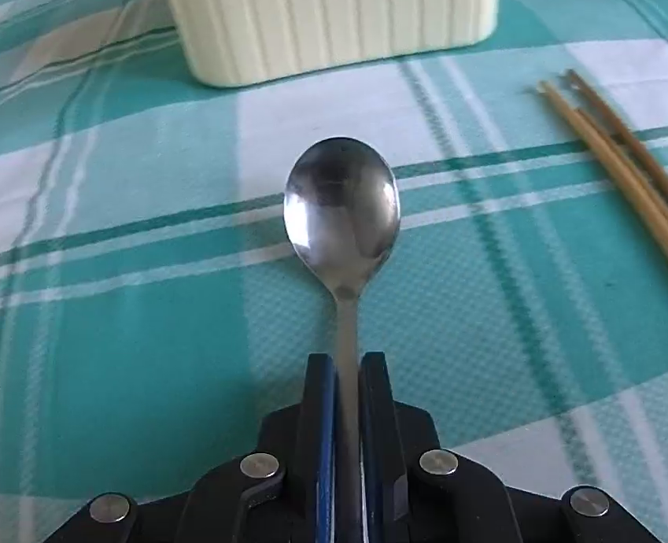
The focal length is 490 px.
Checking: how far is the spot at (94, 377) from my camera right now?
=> about 136 mm
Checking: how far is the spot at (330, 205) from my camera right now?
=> about 141 mm
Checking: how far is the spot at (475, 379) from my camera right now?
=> about 124 mm
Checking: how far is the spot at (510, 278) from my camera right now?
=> about 141 mm
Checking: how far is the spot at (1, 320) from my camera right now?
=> about 151 mm
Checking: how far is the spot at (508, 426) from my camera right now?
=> about 115 mm
